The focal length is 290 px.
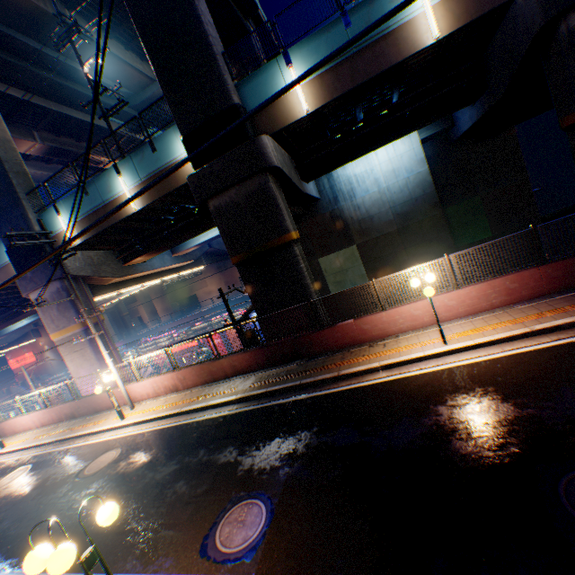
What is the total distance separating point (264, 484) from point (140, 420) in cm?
864

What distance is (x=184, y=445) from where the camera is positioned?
945cm

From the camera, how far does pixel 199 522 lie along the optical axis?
6.10m

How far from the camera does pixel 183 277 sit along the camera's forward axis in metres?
65.5

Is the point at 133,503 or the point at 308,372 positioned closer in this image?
the point at 133,503

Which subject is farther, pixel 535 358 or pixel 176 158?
pixel 176 158

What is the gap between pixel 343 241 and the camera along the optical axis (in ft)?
70.0

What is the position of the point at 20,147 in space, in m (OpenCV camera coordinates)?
(-25.57, -13.36, 27.50)

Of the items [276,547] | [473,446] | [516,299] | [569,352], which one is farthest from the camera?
[516,299]

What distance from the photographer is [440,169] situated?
20531 millimetres

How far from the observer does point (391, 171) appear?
19453 mm

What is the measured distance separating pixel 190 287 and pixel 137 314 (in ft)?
57.8

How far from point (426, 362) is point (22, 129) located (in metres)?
38.3

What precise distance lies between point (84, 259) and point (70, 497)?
44.5ft

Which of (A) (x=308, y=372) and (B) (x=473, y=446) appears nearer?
(B) (x=473, y=446)

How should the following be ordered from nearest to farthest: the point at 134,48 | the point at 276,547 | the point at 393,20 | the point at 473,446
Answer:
the point at 276,547 < the point at 473,446 < the point at 393,20 < the point at 134,48

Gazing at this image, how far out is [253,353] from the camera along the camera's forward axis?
12531mm

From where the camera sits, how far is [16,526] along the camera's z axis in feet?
28.6

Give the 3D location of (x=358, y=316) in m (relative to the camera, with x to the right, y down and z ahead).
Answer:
(2.70, 1.10, 10.85)

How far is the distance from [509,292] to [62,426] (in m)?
22.6

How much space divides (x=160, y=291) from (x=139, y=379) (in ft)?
186

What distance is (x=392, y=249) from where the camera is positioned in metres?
20.5

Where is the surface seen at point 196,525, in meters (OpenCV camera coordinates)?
(-1.92, 5.01, 6.07)
